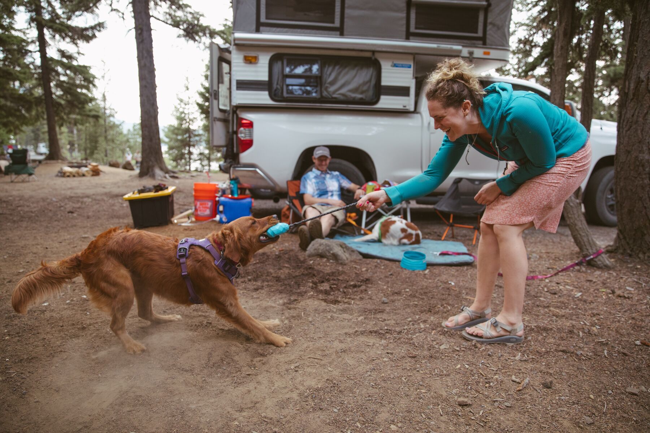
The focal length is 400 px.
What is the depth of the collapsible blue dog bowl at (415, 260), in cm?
464.1
